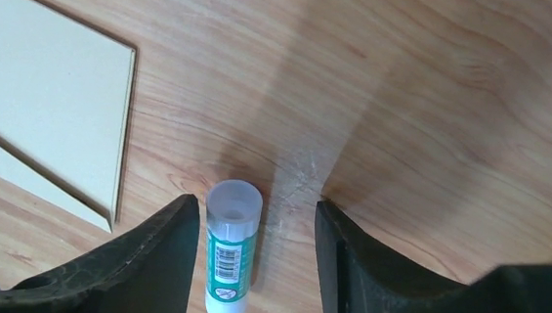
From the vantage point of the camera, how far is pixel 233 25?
0.364 ft

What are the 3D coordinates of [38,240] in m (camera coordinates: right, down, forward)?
(-0.140, 0.049, 0.244)

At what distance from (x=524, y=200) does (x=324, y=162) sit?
0.059m

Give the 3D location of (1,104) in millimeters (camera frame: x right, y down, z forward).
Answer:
(-107, -20, 161)

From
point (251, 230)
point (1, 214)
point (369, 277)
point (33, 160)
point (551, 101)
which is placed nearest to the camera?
point (369, 277)

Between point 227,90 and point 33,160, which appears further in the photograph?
point 33,160

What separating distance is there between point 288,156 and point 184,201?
37 mm

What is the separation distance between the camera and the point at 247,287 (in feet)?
0.592

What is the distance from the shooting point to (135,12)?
11.7cm

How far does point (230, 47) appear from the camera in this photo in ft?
0.380

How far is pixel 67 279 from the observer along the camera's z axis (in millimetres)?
78

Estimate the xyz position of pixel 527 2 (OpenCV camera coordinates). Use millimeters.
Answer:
(52, -32, 87)

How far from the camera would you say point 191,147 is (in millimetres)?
148

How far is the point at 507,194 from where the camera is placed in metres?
0.122

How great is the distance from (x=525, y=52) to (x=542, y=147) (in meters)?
0.029

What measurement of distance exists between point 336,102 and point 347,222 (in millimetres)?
33

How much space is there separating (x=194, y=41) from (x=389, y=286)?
3.30 inches

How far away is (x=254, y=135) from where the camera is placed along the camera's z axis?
135 mm

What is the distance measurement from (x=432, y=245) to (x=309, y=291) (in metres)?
0.068

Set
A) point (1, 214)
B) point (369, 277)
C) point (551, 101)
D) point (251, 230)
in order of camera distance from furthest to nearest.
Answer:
point (1, 214), point (251, 230), point (551, 101), point (369, 277)

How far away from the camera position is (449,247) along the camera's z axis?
0.145 meters

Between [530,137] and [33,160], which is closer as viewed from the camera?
[530,137]

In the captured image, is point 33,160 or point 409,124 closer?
point 409,124
